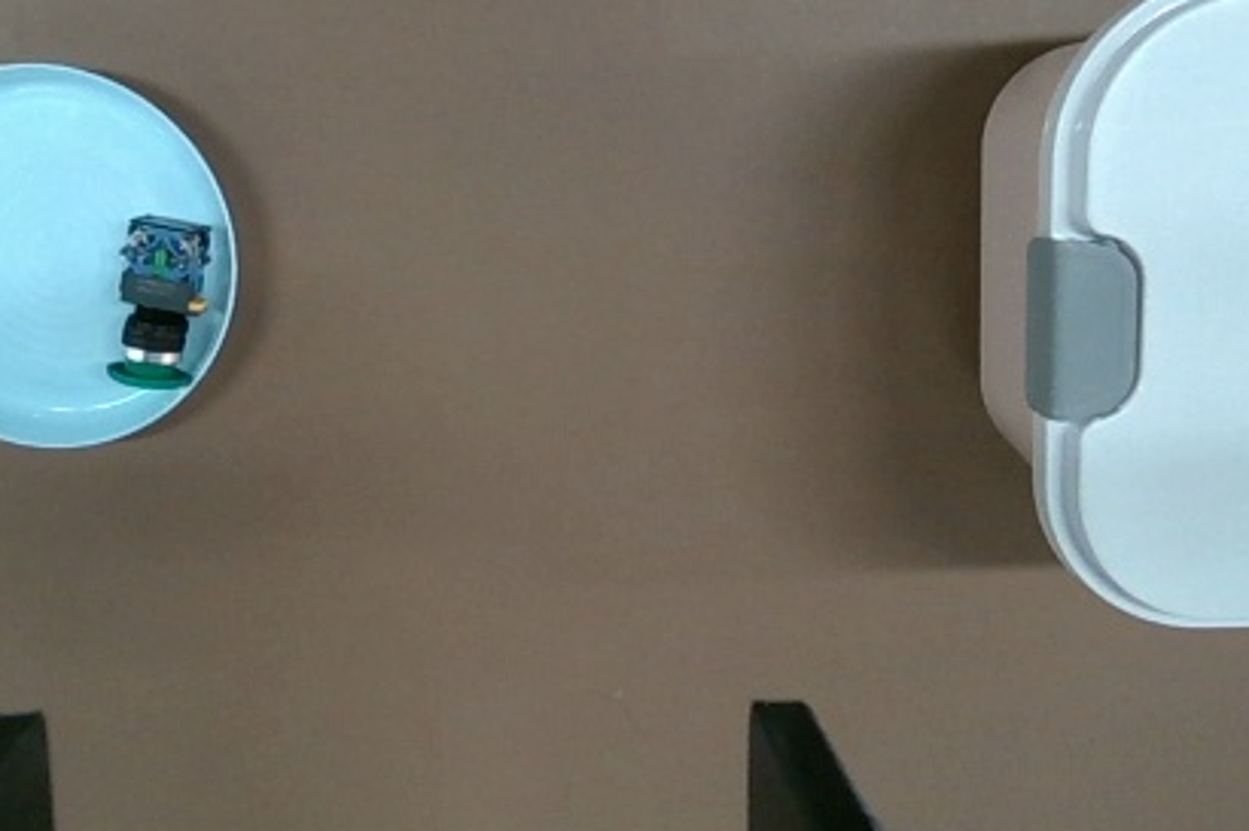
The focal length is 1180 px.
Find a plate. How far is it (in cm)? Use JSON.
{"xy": [1, 190], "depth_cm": 56.5}
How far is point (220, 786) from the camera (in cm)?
61.9
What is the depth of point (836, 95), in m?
0.55
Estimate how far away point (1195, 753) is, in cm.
59.7
